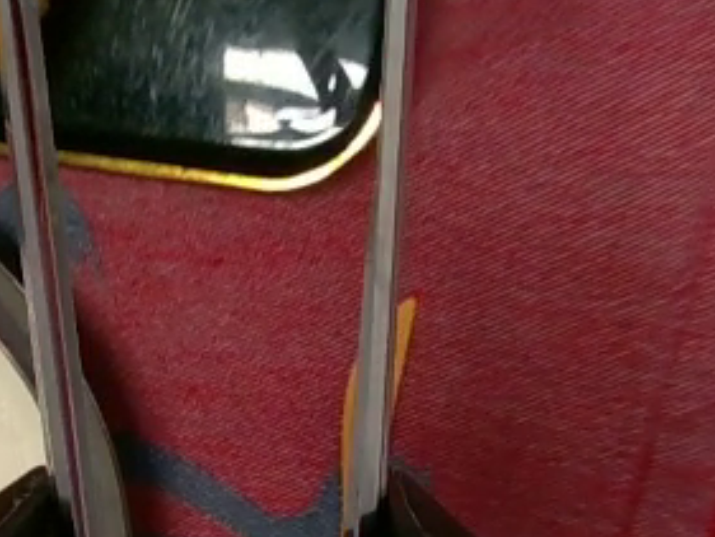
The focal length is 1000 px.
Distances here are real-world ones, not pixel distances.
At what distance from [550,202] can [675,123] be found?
1.38 inches

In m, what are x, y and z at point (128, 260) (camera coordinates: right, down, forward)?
(-0.068, -0.002, 0.291)

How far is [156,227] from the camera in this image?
0.287 m

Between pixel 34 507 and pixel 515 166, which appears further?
pixel 515 166

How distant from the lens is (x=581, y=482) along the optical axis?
0.272m

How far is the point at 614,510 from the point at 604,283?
6.1cm

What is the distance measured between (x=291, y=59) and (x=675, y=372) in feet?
0.428

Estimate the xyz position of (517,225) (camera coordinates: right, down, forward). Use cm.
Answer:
(4.1, -1.1, 26.8)

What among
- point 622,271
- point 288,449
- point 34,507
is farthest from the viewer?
point 288,449

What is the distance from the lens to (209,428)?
0.961 ft

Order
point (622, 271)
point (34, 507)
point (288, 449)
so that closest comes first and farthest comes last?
1. point (34, 507)
2. point (622, 271)
3. point (288, 449)

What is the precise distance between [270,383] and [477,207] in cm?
7.7

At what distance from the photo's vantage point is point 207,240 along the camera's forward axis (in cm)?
28.5

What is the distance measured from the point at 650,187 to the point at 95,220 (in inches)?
6.02

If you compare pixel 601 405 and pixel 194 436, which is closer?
pixel 601 405

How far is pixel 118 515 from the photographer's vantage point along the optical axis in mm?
277

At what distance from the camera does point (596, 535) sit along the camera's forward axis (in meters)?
0.272

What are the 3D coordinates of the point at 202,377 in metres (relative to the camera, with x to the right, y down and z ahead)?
(-0.046, 0.033, 0.292)

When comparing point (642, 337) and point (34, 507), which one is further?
point (642, 337)

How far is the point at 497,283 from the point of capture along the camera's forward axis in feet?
0.890

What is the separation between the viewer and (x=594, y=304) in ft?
0.877

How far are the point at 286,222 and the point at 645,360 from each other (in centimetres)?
10.2

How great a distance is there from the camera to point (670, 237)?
0.862 ft
